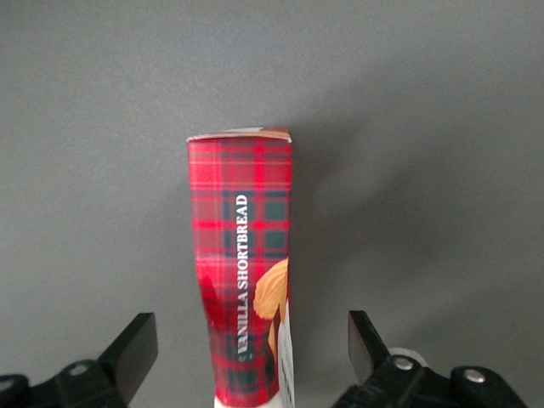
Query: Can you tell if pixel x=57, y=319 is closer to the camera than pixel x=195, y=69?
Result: no
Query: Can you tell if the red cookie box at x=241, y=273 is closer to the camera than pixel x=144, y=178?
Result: yes
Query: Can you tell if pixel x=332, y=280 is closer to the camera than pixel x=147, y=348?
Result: no
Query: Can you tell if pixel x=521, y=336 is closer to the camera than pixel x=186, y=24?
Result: no
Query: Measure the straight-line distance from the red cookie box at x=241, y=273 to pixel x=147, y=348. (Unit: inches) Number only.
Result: 2.1
